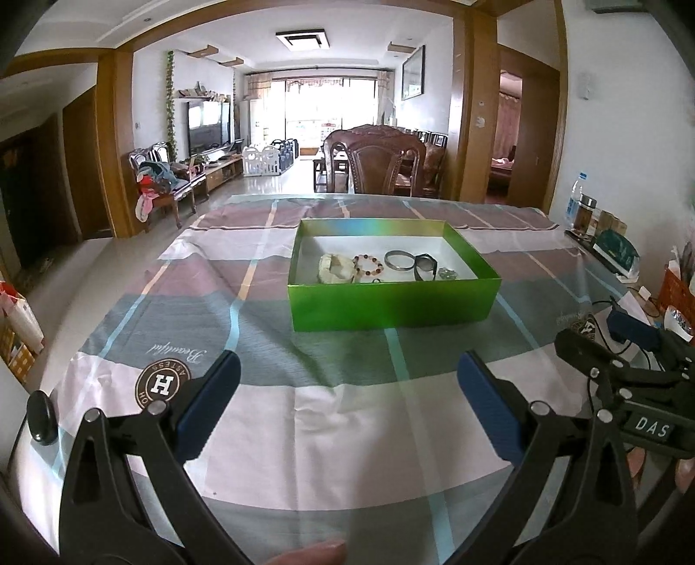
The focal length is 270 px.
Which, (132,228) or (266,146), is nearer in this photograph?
(132,228)

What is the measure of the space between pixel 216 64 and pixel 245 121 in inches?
65.93

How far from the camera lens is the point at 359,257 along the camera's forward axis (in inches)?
19.18

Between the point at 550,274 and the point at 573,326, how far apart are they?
18.2 cm

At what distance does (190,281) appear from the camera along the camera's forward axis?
41.1 centimetres

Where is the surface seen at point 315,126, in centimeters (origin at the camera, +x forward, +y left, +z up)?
(523.1, 73.9, 329.9)

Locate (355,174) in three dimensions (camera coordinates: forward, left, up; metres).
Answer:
(1.109, -0.032, 0.440)

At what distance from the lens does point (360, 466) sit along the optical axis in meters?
0.190

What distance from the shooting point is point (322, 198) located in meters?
0.788

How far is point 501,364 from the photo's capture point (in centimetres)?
28.5

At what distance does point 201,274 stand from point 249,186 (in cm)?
409.4

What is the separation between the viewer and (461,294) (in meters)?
0.317

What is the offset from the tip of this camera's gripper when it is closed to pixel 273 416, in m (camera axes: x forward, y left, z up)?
(0.098, 0.073, -0.102)

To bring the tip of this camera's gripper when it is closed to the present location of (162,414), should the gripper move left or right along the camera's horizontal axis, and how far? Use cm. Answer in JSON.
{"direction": "left", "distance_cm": 5.8}

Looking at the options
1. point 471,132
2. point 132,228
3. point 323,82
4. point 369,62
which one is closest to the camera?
point 471,132

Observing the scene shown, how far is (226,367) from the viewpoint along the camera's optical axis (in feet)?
0.318

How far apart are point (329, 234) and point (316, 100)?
231.49 inches

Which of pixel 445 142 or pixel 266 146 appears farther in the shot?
pixel 266 146

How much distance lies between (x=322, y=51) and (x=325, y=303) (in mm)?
5557

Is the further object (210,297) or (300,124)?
(300,124)

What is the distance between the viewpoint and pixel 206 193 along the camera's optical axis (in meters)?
3.336

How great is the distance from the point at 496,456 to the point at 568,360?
150mm

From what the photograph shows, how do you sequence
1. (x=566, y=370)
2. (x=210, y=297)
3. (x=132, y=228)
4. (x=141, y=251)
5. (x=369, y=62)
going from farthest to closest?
(x=369, y=62), (x=132, y=228), (x=141, y=251), (x=210, y=297), (x=566, y=370)

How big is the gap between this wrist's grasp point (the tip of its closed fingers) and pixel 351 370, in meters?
0.168

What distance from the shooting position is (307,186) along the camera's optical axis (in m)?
3.990

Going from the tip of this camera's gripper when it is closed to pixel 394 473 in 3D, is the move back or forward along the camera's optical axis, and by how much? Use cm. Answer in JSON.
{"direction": "forward", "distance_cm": 5.3}

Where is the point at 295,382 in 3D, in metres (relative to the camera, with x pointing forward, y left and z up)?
(0.264, 0.057, -0.113)
